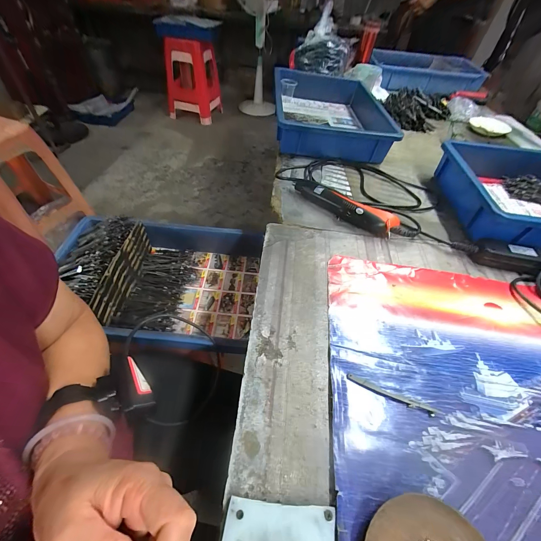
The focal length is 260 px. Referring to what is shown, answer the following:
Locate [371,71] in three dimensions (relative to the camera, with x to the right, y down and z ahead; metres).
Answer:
(0.297, -0.584, 0.813)

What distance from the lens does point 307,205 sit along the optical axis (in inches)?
20.83

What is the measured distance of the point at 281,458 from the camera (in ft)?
0.820

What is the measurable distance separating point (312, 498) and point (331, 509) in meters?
0.018

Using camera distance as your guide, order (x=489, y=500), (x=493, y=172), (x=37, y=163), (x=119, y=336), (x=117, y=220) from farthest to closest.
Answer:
(x=37, y=163) → (x=493, y=172) → (x=117, y=220) → (x=119, y=336) → (x=489, y=500)

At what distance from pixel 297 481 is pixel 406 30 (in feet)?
6.434

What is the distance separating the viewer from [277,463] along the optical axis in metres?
0.247

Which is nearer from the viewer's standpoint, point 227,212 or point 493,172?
point 493,172

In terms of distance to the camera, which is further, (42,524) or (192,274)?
(192,274)

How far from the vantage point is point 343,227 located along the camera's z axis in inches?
19.48

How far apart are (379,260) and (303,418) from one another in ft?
0.926

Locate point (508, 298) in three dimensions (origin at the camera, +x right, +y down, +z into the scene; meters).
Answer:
(0.369, 0.045, 0.418)

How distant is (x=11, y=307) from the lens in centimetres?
20.7

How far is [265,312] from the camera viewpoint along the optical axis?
0.357 m

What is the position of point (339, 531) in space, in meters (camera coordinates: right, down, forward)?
(0.058, 0.221, 0.214)

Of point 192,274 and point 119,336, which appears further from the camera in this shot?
point 192,274

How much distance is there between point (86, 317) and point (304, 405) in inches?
11.26

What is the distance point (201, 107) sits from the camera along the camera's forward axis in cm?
242.8

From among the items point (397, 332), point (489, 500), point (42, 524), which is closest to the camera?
point (42, 524)

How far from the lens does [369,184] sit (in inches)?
23.71

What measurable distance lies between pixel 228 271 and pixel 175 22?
2474 millimetres

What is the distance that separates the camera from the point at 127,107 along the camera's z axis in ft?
7.091

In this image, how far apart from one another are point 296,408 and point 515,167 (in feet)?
2.447
